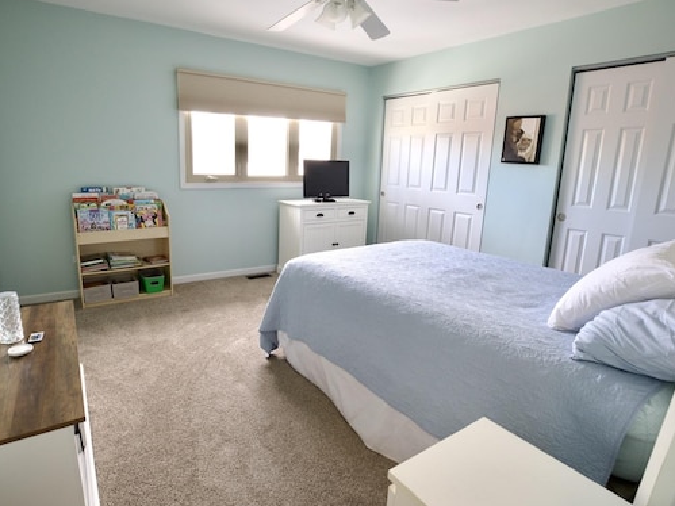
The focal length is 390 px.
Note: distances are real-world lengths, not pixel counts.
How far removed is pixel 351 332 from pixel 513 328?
2.35 ft

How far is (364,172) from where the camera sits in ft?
16.4

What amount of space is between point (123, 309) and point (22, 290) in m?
0.84

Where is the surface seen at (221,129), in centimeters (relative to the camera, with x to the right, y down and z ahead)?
(-117, -124, 382)

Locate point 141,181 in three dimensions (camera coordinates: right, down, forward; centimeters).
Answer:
(-178, -65, 341)

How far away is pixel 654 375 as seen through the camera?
3.97 feet

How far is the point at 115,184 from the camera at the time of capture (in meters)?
3.29

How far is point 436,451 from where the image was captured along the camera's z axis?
3.34ft

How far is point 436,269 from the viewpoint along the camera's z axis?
2296 millimetres

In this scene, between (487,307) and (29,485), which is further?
(487,307)

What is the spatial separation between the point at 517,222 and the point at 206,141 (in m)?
2.98

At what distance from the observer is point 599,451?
118 centimetres

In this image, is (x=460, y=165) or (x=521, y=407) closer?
(x=521, y=407)

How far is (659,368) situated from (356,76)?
4.22 meters

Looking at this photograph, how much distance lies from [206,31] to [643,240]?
3.83 m

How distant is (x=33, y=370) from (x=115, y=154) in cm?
239

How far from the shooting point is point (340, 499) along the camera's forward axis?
1550mm

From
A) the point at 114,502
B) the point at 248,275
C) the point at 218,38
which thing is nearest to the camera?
the point at 114,502

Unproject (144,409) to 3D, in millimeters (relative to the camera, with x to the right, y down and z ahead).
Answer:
(-1001, 804, 1964)

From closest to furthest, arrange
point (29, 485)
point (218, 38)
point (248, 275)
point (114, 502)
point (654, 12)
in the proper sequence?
1. point (29, 485)
2. point (114, 502)
3. point (654, 12)
4. point (218, 38)
5. point (248, 275)

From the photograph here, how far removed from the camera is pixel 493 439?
1076mm

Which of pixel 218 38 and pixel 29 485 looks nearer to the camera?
pixel 29 485

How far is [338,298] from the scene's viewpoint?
2028mm
